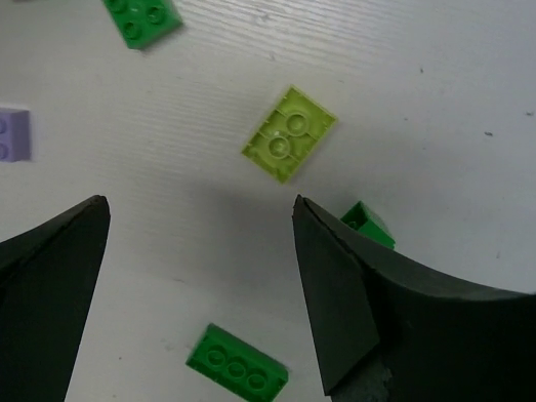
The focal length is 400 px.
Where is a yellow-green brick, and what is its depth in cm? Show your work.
Pixel: (288, 133)
Endpoints: (263, 169), (314, 103)
Size in the image = √((314 − 263)² + (169 − 103)²) = 83 px
Physical size ≈ 4.5 cm
Distance from the camera = focal length × physical size ÷ size in the image = 400 × 4.5 ÷ 83 = 21.7 cm
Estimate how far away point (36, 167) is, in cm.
27.4
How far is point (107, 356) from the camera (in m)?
0.303
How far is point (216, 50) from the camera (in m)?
0.236
